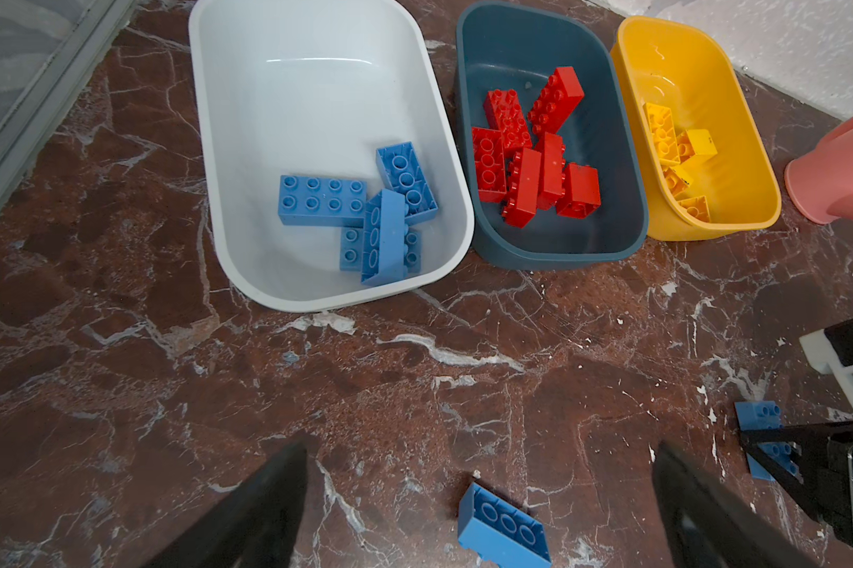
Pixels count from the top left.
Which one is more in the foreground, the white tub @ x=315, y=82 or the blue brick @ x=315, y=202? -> The blue brick.
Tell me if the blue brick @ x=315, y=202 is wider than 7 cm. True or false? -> False.
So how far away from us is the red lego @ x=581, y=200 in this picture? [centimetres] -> 33.7 cm.
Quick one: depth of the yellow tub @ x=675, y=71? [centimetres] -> 45.0 cm.
